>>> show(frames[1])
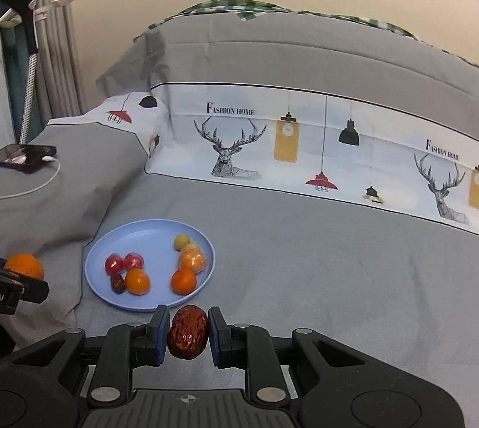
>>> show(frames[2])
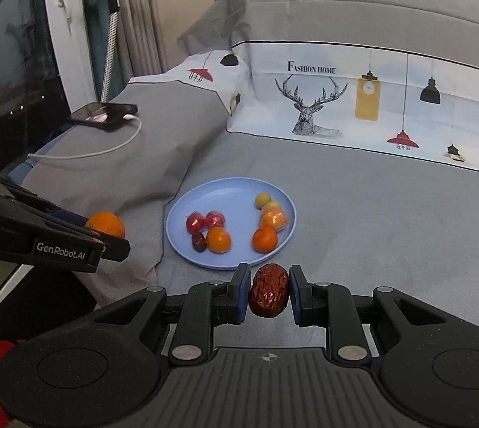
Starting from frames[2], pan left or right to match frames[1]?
Right.
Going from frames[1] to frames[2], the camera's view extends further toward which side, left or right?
Left.
